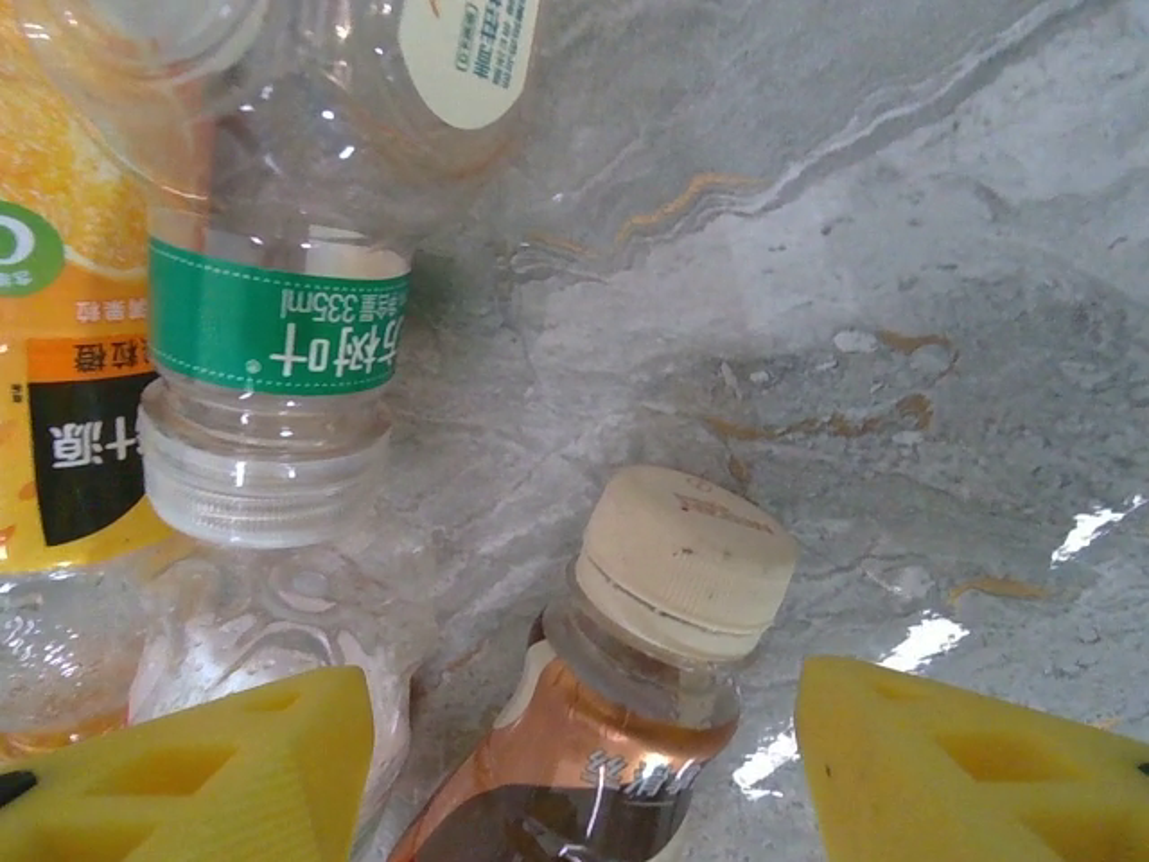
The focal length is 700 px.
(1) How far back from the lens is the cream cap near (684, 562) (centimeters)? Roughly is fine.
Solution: It's roughly 10 cm from the lens.
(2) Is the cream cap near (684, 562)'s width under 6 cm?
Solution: yes
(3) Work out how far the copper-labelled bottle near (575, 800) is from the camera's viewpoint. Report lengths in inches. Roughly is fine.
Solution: Maybe 4 in.
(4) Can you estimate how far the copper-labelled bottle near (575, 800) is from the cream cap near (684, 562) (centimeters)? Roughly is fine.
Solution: Best guess: 4 cm.
